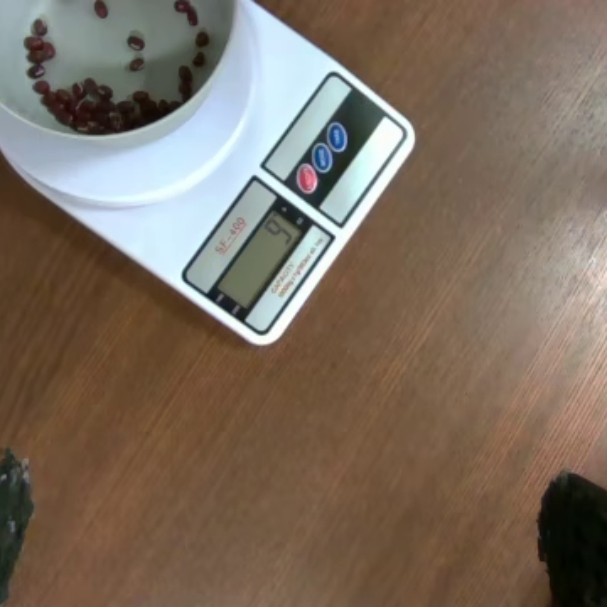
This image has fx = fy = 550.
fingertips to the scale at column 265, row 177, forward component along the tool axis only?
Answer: About 22.6 cm.
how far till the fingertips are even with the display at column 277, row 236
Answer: About 21.3 cm.
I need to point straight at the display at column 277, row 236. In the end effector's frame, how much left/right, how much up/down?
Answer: 0.9 cm to the left and 2.6 cm down.
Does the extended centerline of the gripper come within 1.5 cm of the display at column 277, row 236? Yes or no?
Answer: No.
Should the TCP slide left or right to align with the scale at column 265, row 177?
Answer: Left.
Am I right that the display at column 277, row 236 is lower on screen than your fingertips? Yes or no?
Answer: No.
